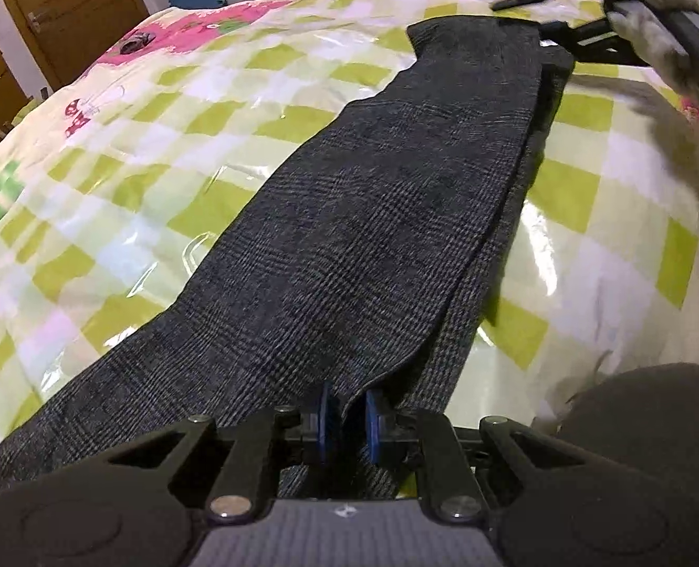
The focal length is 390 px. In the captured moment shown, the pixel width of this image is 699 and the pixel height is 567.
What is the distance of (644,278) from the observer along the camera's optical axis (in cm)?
16.9

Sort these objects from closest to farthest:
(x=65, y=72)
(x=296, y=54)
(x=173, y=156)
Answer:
(x=173, y=156), (x=296, y=54), (x=65, y=72)

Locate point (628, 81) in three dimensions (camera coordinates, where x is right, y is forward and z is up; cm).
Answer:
(27.3, 27.5, 20.2)

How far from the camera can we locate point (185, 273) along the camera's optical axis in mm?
249

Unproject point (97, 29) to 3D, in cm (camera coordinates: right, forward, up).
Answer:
(-170.6, 186.0, 177.9)

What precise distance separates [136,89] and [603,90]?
0.638 metres

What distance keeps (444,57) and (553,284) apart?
0.244m

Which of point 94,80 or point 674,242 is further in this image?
point 94,80

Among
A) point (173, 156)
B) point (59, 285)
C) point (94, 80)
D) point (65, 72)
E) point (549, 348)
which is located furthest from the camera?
point (65, 72)

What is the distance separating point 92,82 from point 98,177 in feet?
1.684

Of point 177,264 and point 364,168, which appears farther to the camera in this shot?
point 177,264

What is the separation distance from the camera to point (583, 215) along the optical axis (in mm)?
199

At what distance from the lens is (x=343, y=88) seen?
34.9cm

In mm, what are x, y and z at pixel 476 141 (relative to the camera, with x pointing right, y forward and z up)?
(80, 230, 91)

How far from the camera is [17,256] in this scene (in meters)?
0.331

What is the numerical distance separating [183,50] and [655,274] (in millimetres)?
786

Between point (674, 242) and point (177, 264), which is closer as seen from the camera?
point (674, 242)

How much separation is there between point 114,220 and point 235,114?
6.26 inches

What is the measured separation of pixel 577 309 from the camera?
6.72 inches

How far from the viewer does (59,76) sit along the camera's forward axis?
1.785 meters

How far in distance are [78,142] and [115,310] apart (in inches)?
15.34

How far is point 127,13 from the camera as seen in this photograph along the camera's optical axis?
6.497ft

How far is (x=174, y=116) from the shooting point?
1.309 ft
